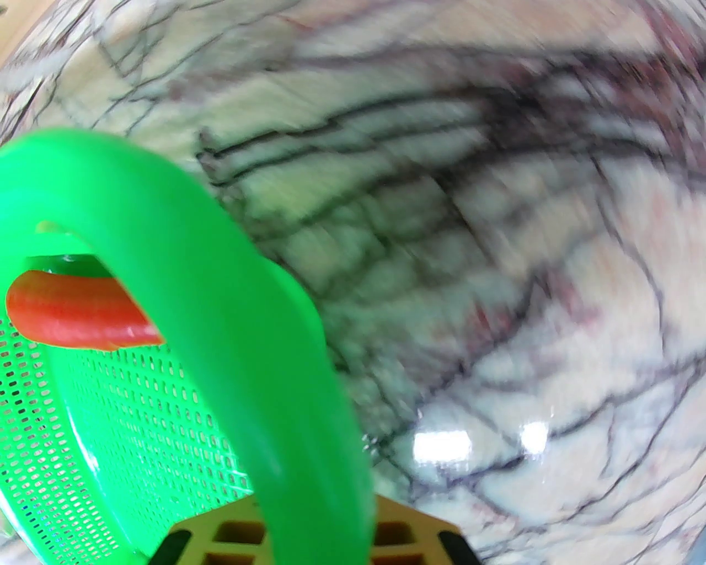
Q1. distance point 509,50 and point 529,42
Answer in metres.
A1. About 0.010 metres

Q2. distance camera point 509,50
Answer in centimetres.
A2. About 9.4 centimetres

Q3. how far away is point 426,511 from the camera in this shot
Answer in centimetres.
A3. About 14.0 centimetres

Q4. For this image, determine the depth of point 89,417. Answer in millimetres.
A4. About 190 millimetres

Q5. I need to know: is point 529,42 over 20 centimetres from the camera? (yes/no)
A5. No

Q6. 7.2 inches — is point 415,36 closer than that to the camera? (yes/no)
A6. Yes

